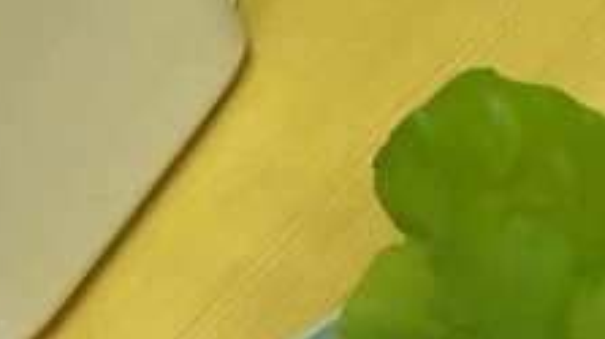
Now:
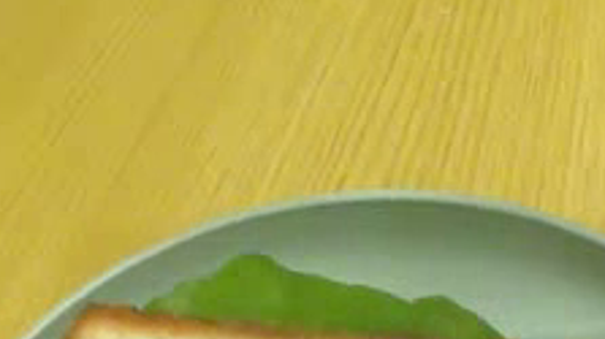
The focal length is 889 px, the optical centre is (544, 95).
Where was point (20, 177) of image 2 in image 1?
[359, 155]
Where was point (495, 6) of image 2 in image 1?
out of view
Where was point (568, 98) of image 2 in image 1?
out of view
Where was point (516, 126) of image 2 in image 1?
out of view
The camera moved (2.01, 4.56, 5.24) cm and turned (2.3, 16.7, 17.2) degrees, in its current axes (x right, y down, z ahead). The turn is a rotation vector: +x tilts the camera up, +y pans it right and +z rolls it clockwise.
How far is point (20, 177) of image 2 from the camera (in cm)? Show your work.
Match in image 1: (359, 155)
Lens distortion: too large to triangulate
Depth ~ 26.6 cm
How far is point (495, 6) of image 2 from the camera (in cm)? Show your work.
Match in image 1: out of view, so can't triangulate
Depth ~ 32.2 cm
